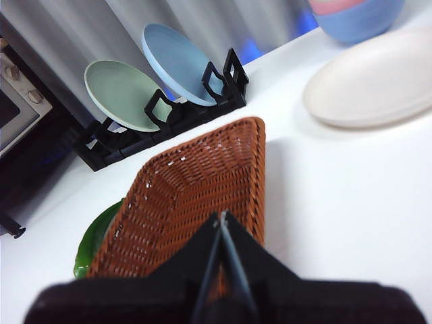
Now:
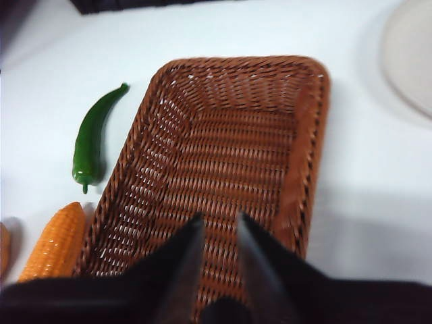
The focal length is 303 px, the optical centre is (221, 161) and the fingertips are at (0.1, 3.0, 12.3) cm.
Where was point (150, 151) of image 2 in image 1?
[138, 222]
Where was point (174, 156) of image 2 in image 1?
[161, 226]
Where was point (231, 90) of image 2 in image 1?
[201, 164]
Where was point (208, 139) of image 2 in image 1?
[189, 204]
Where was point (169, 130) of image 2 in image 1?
[155, 206]
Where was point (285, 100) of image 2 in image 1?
[243, 156]
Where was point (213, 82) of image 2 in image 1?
[186, 162]
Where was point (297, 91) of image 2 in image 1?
[248, 144]
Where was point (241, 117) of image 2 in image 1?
[214, 181]
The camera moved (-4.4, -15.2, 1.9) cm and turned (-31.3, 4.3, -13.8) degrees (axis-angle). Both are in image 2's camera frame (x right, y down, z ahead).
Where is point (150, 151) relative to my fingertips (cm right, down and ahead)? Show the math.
In image 1: (138, 222)
Lens distortion: small
With the camera's turn undone = (138, 222) rotated by (31.3, -4.3, 13.8) degrees = (115, 25)
Disparity in y = 25 − 151 = -126 px
Pixels from centre = 25 − 161 = -136 px
Depth = (focal length × move down − pixels from centre × move ahead) / disparity = (303 × (-15.2) − (-136) × 1.9) / (-126) = (-4605.6 − (-258.4)) / (-126) = -4347.2 / (-126) = 34.5 cm
Right of the camera = (x − centre x) × depth / focal length = (150 − 221) × 34.5 / 303 = -8.1 cm
Down from the camera = (y − centre y) × depth / focal length = (151 − 161) × 34.5 / 303 = -1.1 cm
From the fingertips = (right, down, depth) − fingertips = (-8.1, -1.1, 34.5) − (0.1, 3.0, 12.3) = (-8.2, -4.1, 22.2) cm
Between the fingers? no
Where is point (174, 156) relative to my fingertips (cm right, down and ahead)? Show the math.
In image 1: (161, 226)
Lens distortion: small
With the camera's turn undone = (161, 226) rotated by (31.3, -4.3, 13.8) degrees = (139, 36)
Disparity in y = 36 − 156 = -120 px
Pixels from centre = 36 − 161 = -125 px
Depth = (focal length × move down − pixels from centre × move ahead) / disparity = (303 × (-15.2) − (-125) × 1.9) / (-120) = (-4605.6 − (-237.5)) / (-120) = -4368.1 / (-120) = 36.4 cm
Right of the camera = (x − centre x) × depth / focal length = (174 − 221) × 36.4 / 303 = -5.6 cm
Down from the camera = (y − centre y) × depth / focal length = (156 − 161) × 36.4 / 303 = -0.6 cm
From the fingertips = (right, down, depth) − fingertips = (-5.6, -0.6, 36.4) − (0.1, 3.0, 12.3) = (-5.7, -3.6, 24.1) cm
Between the fingers? no
